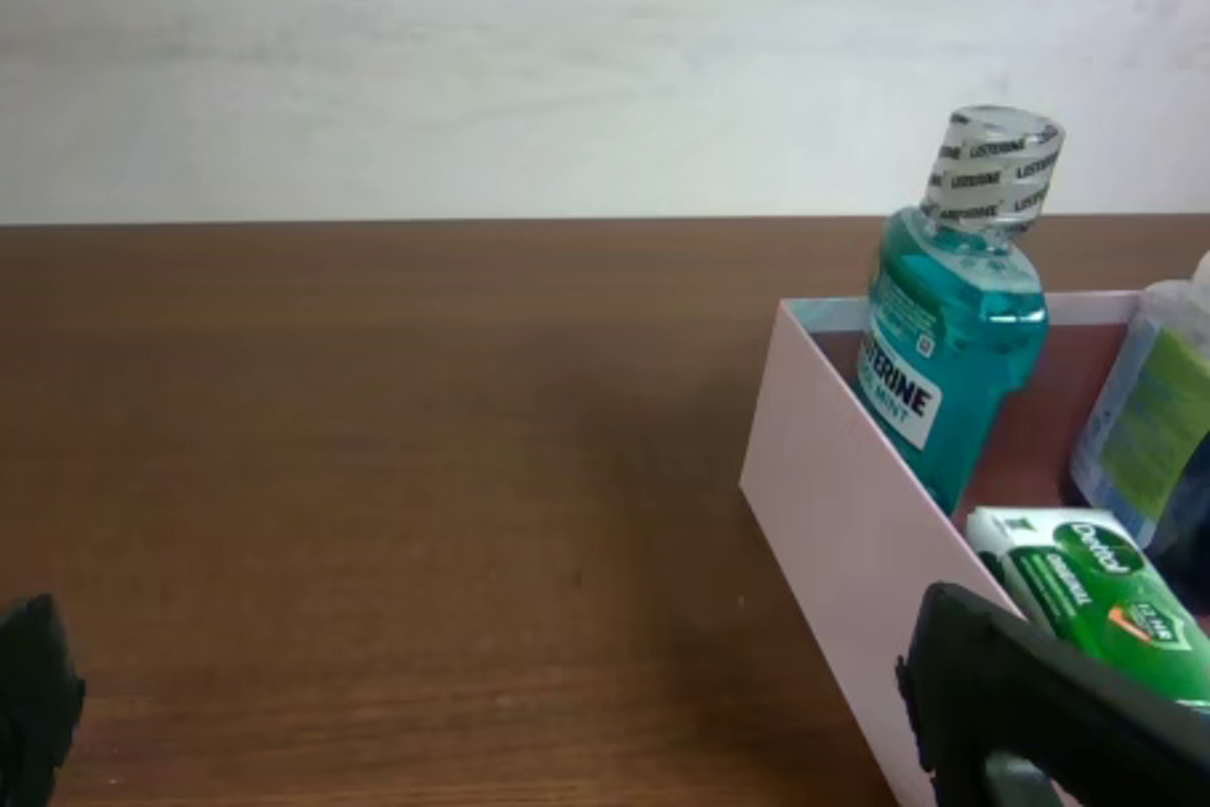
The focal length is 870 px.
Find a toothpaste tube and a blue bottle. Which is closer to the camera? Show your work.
Toothpaste tube: pixel (1062, 555), depth ≈ 30.2 cm
Blue bottle: pixel (955, 336), depth ≈ 26.1 cm
Depths: 26.1 < 30.2
Closer to the camera: blue bottle
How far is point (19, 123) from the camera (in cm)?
56.1
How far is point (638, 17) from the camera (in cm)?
55.9
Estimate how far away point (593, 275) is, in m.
0.550
